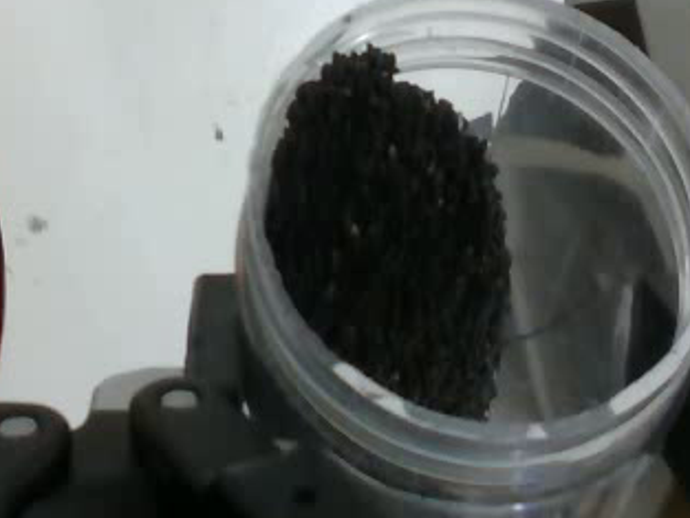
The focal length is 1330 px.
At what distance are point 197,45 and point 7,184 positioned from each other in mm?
109

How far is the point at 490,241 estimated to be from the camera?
0.639 ft

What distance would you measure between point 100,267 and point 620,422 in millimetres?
326

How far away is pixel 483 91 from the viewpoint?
0.644ft

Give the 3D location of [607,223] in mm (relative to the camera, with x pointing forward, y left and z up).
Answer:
(199, -38, 5)

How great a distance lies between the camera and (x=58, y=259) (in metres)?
0.449

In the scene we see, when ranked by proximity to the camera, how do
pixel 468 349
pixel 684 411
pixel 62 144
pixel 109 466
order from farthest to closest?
pixel 62 144 > pixel 468 349 > pixel 684 411 > pixel 109 466

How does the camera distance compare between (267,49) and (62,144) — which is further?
(267,49)

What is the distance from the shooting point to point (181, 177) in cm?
49.9

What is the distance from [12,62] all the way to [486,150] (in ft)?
0.904

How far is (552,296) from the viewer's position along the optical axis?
0.662ft

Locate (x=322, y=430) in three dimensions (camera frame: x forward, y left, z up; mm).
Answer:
(164, 3, -21)

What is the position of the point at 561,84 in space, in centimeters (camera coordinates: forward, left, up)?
(19.4, -3.1, 2.5)

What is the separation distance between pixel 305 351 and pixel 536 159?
5.6 centimetres

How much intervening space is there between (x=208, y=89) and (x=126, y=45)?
0.046m

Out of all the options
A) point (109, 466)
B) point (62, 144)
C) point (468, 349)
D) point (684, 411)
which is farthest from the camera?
point (62, 144)

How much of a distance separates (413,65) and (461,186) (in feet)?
0.063

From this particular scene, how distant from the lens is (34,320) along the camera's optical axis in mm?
440

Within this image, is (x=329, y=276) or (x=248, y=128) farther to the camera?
(x=248, y=128)

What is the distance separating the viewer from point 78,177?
45.7 centimetres

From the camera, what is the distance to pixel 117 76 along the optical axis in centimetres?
47.2

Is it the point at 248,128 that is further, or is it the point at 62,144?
the point at 248,128

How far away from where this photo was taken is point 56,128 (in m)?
0.448
